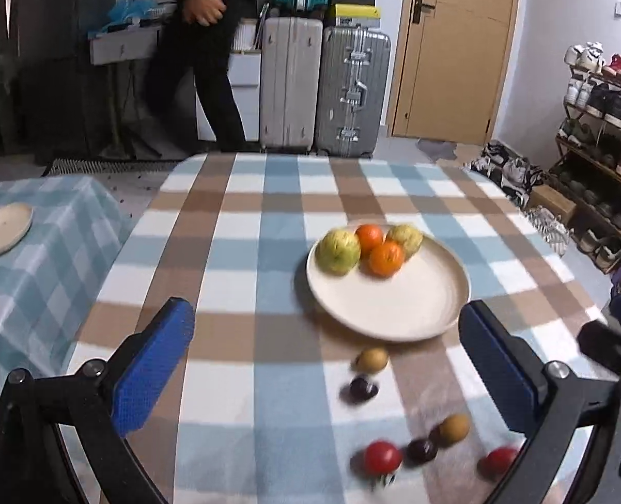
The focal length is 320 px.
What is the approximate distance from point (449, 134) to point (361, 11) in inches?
58.35

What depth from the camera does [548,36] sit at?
5.194 feet

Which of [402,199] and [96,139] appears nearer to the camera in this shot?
[402,199]

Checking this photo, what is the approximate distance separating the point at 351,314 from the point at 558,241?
1.45 m

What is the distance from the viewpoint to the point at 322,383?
315mm

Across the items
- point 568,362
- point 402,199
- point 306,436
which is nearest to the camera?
point 306,436

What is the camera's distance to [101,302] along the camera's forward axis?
0.36 metres

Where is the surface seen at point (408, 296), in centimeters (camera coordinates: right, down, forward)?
(13.0, 6.2, 41.2)

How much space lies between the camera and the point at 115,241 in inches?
35.95

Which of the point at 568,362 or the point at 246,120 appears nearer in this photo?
the point at 568,362

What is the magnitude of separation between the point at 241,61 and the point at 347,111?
69.4 cm

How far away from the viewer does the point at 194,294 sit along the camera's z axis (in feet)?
1.30

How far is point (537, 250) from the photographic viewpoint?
0.51m

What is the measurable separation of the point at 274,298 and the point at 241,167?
387 millimetres

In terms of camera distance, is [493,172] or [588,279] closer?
[588,279]

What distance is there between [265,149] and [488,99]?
2.05 m

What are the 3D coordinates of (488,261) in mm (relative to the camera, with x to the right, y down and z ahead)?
(302, 23, 482)

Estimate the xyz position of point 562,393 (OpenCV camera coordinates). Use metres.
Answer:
(0.079, 0.050, 0.071)

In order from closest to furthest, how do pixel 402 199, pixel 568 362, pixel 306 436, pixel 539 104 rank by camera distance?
pixel 306 436 < pixel 568 362 < pixel 402 199 < pixel 539 104

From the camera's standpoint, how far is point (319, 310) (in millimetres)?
395

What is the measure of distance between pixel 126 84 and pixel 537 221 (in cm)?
257.9

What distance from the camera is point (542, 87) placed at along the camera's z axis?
1831 millimetres

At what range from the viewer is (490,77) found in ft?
7.07
